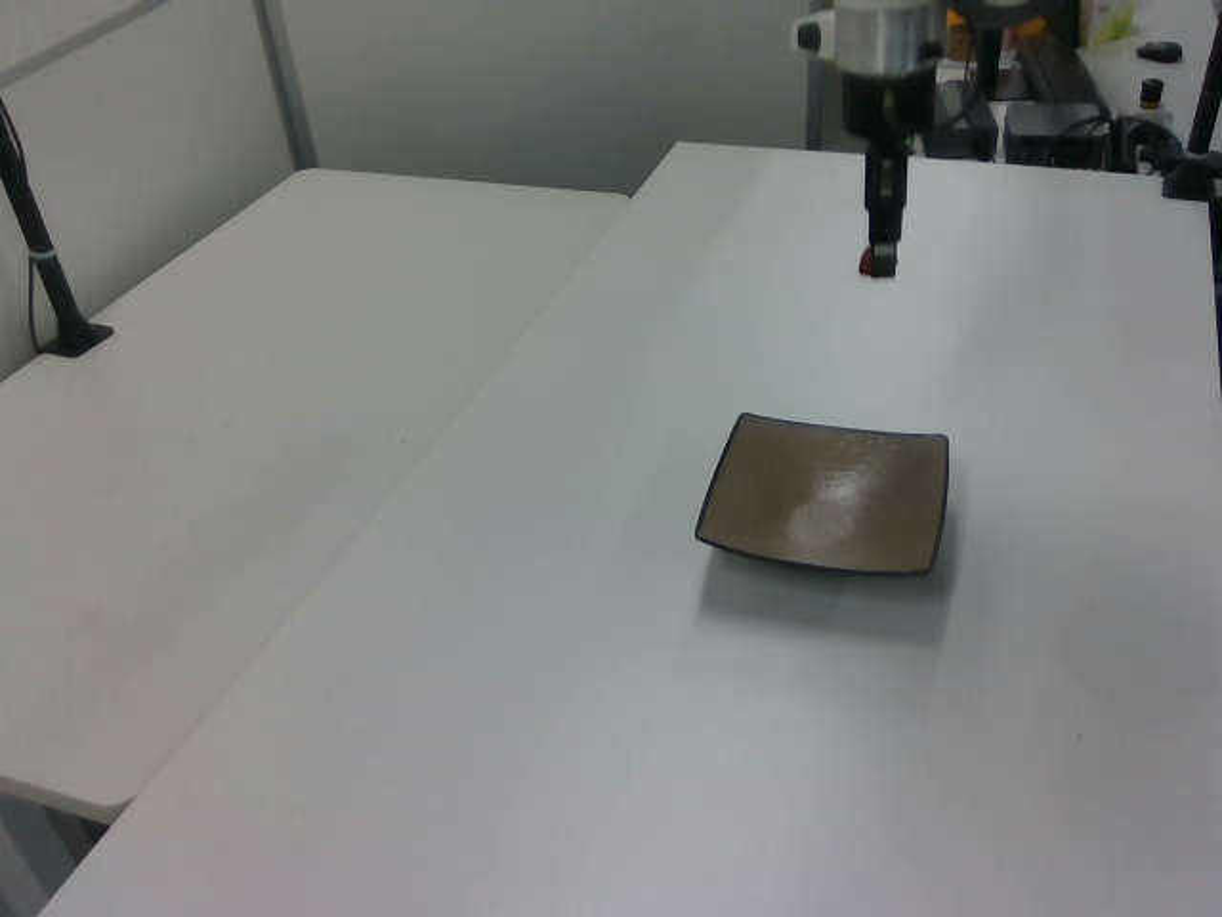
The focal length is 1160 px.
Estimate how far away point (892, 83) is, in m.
0.961
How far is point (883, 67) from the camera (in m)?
0.903
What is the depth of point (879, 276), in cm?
102.7
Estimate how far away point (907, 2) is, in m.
0.874
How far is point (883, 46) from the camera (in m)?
0.894
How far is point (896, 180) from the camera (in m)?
0.959
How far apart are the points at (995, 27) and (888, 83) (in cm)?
16.3
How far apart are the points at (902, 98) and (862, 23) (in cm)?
6.8
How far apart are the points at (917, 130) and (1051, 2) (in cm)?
17.4
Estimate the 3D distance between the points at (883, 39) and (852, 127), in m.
0.080
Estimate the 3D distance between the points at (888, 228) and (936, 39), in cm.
15.4
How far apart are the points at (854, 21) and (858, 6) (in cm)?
1.2
